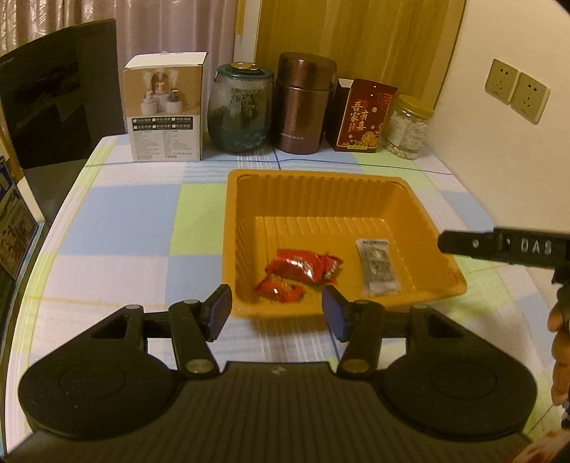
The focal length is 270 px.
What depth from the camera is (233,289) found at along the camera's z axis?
0.729 feet

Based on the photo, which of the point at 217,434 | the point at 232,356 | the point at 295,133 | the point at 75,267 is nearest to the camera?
the point at 217,434

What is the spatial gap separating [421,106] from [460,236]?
0.495 m

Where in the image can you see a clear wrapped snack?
[378, 265]

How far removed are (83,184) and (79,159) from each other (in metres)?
0.306

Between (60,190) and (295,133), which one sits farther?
(60,190)

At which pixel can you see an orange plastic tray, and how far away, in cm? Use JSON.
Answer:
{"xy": [321, 192], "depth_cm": 37.6}

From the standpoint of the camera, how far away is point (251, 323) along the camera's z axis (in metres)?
0.268

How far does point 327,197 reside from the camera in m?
0.381

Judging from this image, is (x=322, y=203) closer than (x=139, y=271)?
No

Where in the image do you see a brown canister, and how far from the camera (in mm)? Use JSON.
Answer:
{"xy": [305, 103], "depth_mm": 454}

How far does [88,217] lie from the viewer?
0.330 meters

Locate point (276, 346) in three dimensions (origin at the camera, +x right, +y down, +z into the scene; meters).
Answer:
(-0.002, 0.123, 0.253)

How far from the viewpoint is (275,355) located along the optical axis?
24.5 cm

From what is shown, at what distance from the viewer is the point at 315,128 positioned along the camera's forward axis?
1.627ft

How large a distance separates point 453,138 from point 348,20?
1.309 feet

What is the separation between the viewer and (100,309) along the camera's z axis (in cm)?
24.1

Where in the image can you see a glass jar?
(241, 109)

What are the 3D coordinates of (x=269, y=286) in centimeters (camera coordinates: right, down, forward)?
(-1.0, 6.6, 28.7)

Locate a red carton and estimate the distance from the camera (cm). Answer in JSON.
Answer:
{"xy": [363, 118], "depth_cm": 50.1}

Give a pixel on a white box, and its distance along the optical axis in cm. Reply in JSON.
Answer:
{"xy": [166, 107], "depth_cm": 37.5}

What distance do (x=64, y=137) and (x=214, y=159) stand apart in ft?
1.555

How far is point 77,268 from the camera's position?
0.268 m
